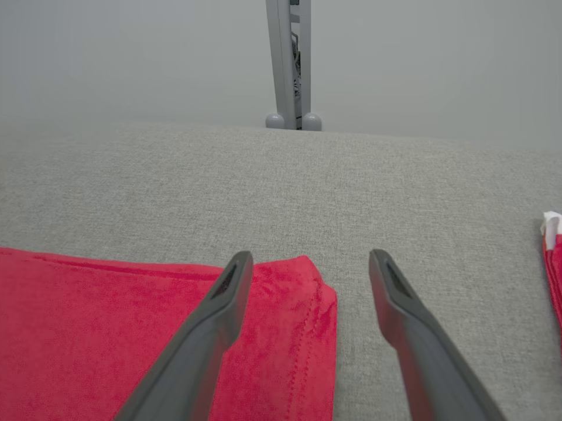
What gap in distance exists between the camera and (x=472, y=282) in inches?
6.11

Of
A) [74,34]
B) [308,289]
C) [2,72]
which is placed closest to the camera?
[308,289]

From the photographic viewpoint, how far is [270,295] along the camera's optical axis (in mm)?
151

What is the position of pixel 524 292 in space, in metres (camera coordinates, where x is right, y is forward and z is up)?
(0.136, 0.148, -0.046)

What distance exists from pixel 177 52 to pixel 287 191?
433mm

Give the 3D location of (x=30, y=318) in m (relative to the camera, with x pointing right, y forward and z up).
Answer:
(-0.131, 0.158, -0.057)

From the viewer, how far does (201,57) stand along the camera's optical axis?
508mm

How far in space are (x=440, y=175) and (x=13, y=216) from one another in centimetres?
32.9

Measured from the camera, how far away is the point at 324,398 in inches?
4.83

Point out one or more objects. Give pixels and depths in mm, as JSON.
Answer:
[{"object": "grey post", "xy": [288, 64], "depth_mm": 494}]

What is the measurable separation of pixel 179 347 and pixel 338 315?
0.099 meters

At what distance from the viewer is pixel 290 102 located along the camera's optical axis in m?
0.541

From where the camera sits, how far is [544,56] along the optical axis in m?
0.386

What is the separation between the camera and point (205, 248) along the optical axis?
0.183 metres

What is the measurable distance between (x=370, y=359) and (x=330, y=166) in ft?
0.503

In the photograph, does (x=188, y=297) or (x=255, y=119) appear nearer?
(x=188, y=297)

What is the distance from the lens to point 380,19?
41.2 centimetres

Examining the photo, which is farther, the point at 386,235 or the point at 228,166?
the point at 228,166
